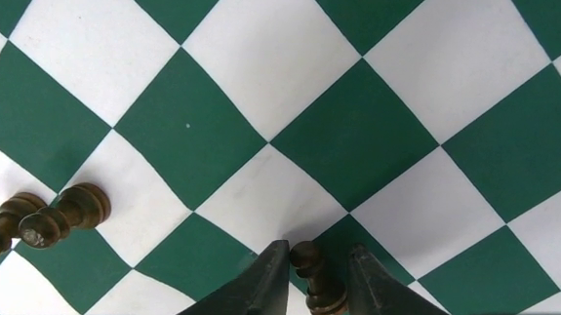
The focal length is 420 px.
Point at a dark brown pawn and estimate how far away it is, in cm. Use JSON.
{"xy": [80, 211], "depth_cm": 14.0}
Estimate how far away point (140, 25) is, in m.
0.119
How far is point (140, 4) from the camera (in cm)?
11.6
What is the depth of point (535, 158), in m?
0.129
